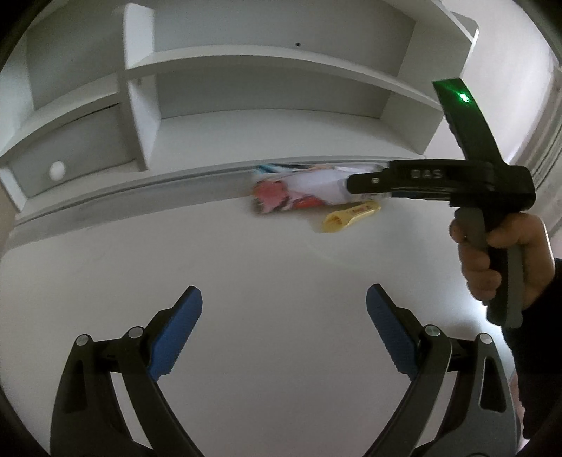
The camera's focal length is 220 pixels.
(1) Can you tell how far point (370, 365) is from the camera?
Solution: 13.1 centimetres
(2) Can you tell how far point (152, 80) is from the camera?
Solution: 21.4 centimetres
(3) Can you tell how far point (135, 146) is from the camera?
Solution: 18.2 centimetres
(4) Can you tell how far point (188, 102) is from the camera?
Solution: 28.7 centimetres
